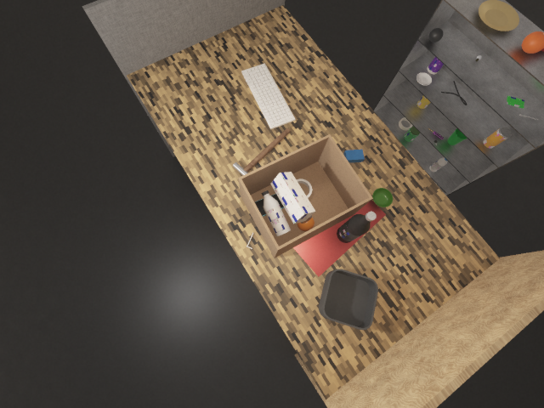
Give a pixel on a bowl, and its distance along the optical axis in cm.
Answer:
[382, 197], 130.3 cm

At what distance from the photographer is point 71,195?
2143 mm

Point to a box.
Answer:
[292, 197]

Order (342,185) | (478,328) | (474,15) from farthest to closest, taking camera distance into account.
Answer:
(474,15) → (342,185) → (478,328)

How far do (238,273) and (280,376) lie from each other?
70.3 centimetres

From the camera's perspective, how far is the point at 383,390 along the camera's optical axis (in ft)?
2.896

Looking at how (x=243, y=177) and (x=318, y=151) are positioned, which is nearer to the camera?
(x=243, y=177)

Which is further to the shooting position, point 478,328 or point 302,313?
point 302,313

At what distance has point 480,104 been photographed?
5.687 feet

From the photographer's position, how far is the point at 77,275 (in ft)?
6.489

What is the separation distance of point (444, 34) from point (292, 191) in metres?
1.327

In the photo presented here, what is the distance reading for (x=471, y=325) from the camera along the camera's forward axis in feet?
2.993

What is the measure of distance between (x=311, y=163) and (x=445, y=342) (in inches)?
32.47

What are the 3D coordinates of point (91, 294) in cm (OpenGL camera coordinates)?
(-120.6, -60.5, -194.6)

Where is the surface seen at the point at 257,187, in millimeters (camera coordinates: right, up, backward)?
(-63, 70, -1235)

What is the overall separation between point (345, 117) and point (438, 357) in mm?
1050

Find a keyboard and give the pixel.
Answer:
(268, 96)

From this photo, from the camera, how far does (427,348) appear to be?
94.6cm

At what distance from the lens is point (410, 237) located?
1.259 metres

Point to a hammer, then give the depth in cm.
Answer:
[261, 154], 131.7 cm

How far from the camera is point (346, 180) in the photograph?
117.4cm
